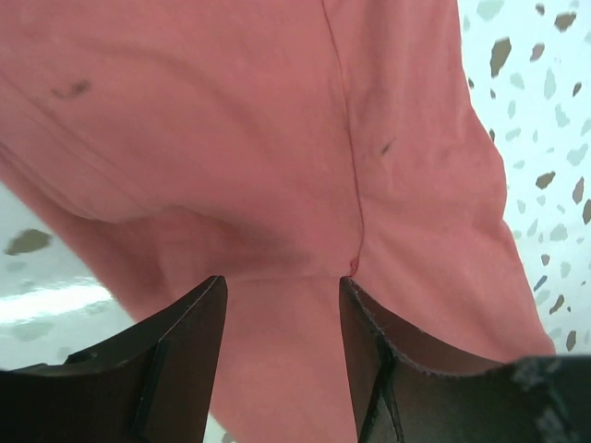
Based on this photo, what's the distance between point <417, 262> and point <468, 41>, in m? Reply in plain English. The distance is about 0.141 m.
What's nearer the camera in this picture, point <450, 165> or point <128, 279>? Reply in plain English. Pretty sure it's point <128, 279>.
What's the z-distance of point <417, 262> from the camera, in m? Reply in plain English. Roughly 0.235 m from the viewpoint.
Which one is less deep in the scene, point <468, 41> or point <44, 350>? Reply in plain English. Point <44, 350> is nearer the lens.
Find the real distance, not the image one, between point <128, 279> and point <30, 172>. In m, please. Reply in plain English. Around 0.066 m.
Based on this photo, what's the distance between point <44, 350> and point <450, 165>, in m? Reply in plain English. Roughly 0.249 m.
